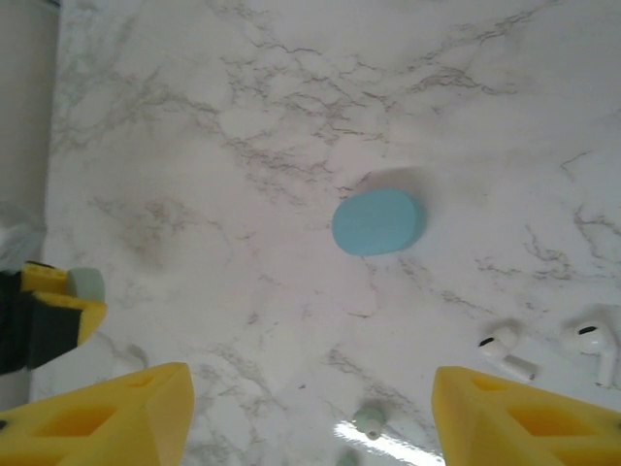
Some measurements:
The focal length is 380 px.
Q: Please give distance of the teal case @ (378, 221) from the marble table @ (244, 146). Report lengths in centimeters.
A: 16.5
Q: Camera distance of the marble table @ (244, 146) (centimeters)?
A: 34.9
Q: So is the spot at (507, 349) further from the camera than 11 cm, would you say?
A: Yes.
Q: Which one is more in the foreground, the teal case @ (378, 221) or the spot at (307, 367)?
A: teal case @ (378, 221)
